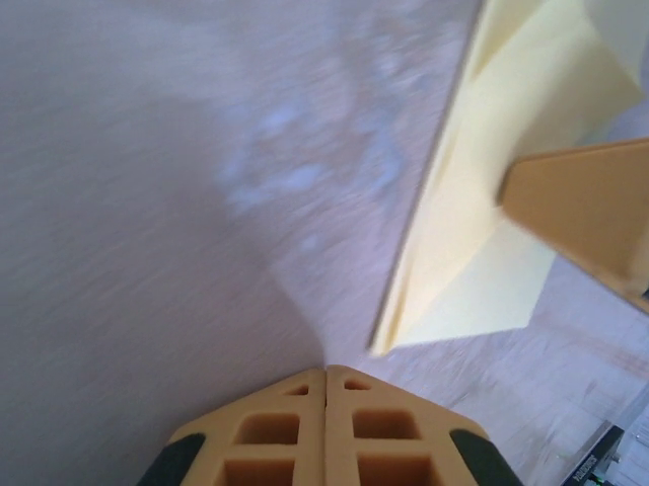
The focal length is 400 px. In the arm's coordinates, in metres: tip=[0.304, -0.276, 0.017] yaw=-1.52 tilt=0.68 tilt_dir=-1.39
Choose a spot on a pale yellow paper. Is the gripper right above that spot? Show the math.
Pale yellow paper: pixel (551, 66)
Spot straight below the gripper: (320, 382)
Error right in the picture ≈ 0.078 m
Error up in the picture ≈ 0.071 m
Picture right, in the arm's axes = (cos(yaw), sin(yaw)) = (cos(-1.52), sin(-1.52)) = (0.051, -0.999)
Picture up, in the arm's axes = (-sin(yaw), cos(yaw)) = (0.999, 0.051)
Move = error right * picture right + error up * picture up = 0.078 * (0.051, -0.999) + 0.071 * (0.999, 0.051) = (0.075, -0.074) m
Goal = tip + move = (0.304, -0.276) + (0.075, -0.074) = (0.379, -0.350) m
Length of the move = sqrt(0.075^2 + (-0.074)^2) = 0.105 m
Lined up (within 0.02 m)? 0.105 >= 0.02, so no
